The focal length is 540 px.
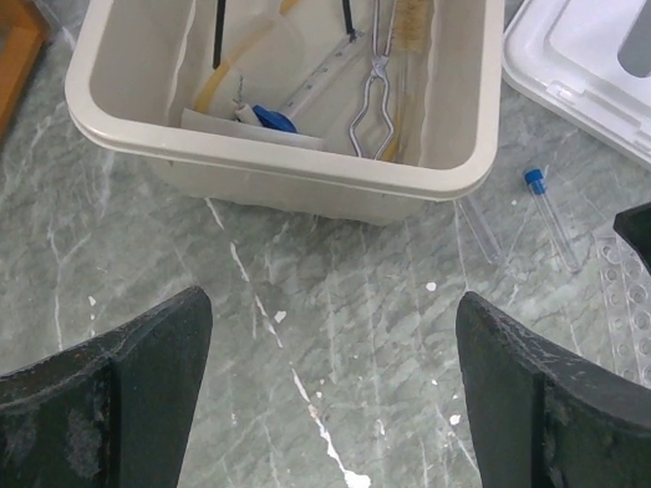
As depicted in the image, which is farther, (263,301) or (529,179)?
(529,179)

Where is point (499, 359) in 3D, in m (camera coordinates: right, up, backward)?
(0.034, -0.022, -0.103)

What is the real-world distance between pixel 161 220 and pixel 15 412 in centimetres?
33.8

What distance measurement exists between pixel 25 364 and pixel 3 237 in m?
0.090

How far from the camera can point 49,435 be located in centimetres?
7.3

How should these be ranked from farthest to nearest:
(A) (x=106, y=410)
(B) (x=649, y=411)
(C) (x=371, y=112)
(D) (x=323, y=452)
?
(C) (x=371, y=112), (D) (x=323, y=452), (A) (x=106, y=410), (B) (x=649, y=411)

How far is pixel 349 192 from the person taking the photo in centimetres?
30.2

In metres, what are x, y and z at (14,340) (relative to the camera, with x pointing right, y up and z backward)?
(-0.206, -0.064, -0.367)

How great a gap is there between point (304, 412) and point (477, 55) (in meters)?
0.252

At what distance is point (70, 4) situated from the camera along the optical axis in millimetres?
435

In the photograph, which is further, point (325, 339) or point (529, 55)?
point (529, 55)

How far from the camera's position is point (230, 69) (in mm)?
425

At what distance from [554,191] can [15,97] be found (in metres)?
0.412

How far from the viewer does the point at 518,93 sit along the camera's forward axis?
0.443m

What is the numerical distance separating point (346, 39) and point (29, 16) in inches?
9.07

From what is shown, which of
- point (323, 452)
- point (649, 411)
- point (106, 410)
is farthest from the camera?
point (323, 452)

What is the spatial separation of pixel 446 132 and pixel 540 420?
27.4 centimetres

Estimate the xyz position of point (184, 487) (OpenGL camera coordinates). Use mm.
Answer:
(-90, -156, -351)

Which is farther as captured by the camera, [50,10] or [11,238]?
[50,10]

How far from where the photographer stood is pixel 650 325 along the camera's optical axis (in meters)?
0.396

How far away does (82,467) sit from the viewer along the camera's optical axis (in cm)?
8.2

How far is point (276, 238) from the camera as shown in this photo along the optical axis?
39.7 cm

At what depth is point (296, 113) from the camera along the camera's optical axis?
0.399 meters
